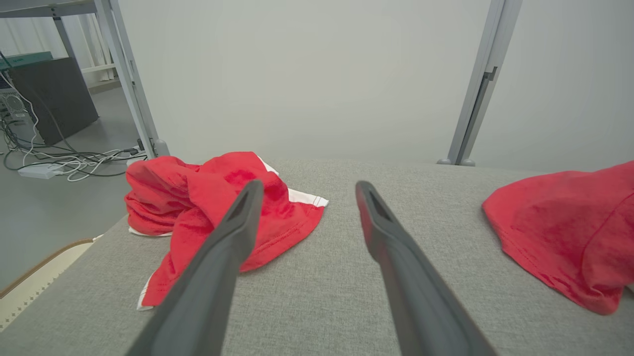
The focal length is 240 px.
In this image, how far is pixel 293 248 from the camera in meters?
0.264

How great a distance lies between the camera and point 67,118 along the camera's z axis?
4.681 feet

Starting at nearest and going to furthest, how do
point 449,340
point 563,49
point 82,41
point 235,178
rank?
1. point 449,340
2. point 235,178
3. point 563,49
4. point 82,41

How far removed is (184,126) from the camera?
81.1cm

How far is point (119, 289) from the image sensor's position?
231 millimetres

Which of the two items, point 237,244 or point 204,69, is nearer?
point 237,244

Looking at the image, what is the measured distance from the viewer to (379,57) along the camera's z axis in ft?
1.980

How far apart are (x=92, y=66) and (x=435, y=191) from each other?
3.534m

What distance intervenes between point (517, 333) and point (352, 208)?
195 mm

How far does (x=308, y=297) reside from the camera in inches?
8.57

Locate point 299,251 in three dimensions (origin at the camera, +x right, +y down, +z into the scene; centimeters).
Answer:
(-1.7, 8.4, 26.0)

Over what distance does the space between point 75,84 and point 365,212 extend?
2.135m

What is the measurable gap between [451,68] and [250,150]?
0.632m

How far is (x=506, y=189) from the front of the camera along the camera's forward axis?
0.282 meters

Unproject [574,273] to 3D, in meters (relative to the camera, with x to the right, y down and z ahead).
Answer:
(0.241, 0.093, 0.209)

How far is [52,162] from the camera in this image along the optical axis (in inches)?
46.77

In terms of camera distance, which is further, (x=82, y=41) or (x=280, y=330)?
(x=82, y=41)

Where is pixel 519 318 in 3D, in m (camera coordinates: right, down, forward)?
(0.172, 0.122, 0.194)

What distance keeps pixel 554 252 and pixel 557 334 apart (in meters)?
0.081

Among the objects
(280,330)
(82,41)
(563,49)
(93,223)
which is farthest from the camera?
(82,41)

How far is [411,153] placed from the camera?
0.719 m

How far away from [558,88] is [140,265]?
2.997ft

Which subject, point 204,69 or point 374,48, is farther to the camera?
point 204,69
